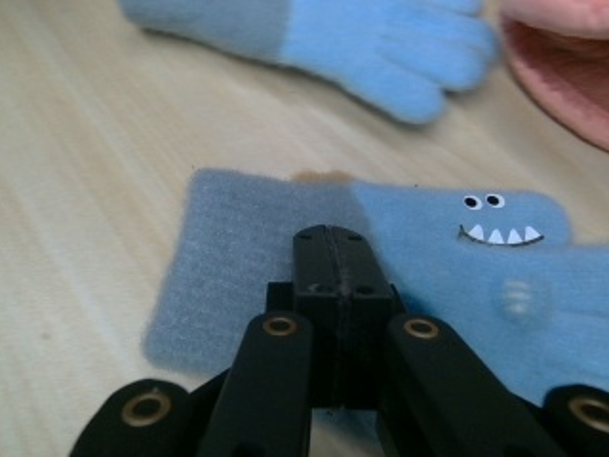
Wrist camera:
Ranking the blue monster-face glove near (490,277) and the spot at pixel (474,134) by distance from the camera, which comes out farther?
spot at pixel (474,134)
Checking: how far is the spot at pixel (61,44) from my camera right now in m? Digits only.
0.152
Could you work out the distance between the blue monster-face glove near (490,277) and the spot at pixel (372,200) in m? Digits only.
0.033
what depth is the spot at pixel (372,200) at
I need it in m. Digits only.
0.106
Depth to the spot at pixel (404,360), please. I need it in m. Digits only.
0.063
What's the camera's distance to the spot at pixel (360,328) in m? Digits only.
0.075
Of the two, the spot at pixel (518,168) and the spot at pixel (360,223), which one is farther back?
spot at pixel (518,168)
